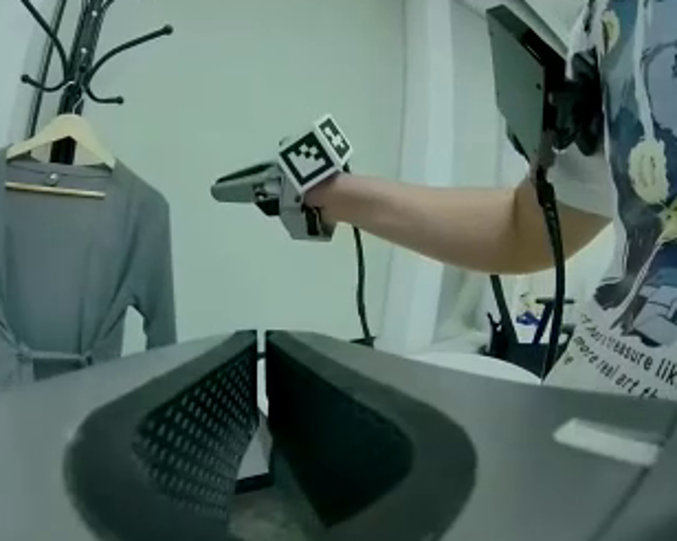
Report the depth value at pixel 212,157. Measure in cm.
Answer: About 101.1 centimetres.
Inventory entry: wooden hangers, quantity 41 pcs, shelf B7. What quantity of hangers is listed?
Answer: 41 pcs
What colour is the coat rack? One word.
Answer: Black
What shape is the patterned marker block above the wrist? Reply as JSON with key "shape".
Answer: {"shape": "cube"}
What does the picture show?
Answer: A person with an outstretched arm wears a device with a black-and-white marker block, near a cardigan hanging on a rack, with dark gripper jaws in the foreground.
what is distance between pixel 484,20 and the garment at 47,265
Measure in cm.
Answer: Close to 260.5 centimetres.
